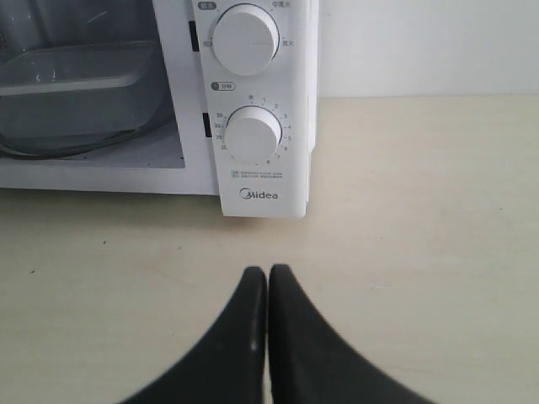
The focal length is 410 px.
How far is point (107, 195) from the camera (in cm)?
46.2
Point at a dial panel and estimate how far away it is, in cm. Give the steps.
Pixel: (253, 135)
Edge pixels: (252, 106), (252, 164)
Apparent size = 164 − 106 = 58 px
True size ≈ 4.8 cm
Depth = focal length × true size ÷ apparent size = 410 × 4.8 ÷ 58 = 33.9 cm
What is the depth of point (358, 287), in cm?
33.7
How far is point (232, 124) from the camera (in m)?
0.321
